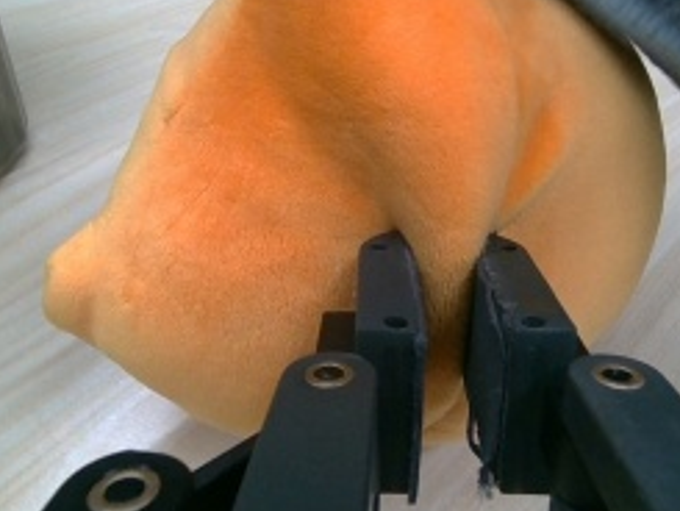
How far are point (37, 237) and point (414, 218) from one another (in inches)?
6.59

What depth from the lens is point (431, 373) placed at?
0.099 metres

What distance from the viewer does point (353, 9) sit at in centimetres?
8.6

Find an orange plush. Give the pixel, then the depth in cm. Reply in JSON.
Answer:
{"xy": [353, 140], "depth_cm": 9.2}

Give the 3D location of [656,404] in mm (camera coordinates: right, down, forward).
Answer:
(34, 16, 63)

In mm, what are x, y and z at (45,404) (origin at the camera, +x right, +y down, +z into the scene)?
(-83, 42, 177)

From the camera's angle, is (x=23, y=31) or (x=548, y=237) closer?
(x=548, y=237)

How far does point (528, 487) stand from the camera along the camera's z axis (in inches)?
3.08

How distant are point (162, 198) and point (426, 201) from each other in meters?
0.045

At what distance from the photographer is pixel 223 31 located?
0.321ft

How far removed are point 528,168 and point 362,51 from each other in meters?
0.034

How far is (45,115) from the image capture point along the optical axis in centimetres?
25.5

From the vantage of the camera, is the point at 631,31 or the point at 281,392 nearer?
the point at 281,392

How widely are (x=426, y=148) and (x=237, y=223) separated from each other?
0.108 feet

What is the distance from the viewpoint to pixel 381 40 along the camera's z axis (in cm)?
8.6

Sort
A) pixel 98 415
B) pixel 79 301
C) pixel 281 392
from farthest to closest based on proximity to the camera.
pixel 98 415 > pixel 79 301 > pixel 281 392

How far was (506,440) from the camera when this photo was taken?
0.077 m

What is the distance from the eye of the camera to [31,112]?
0.255 meters
